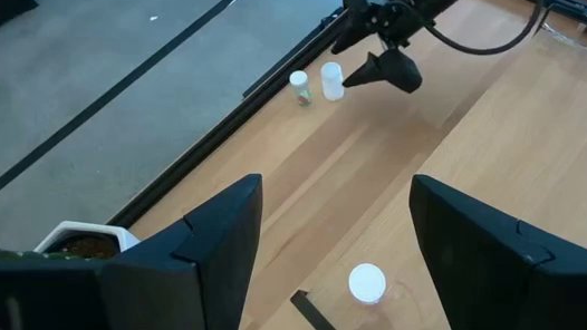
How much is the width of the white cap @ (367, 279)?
approximately 2.6cm

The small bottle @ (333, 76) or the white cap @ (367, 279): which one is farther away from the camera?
the small bottle

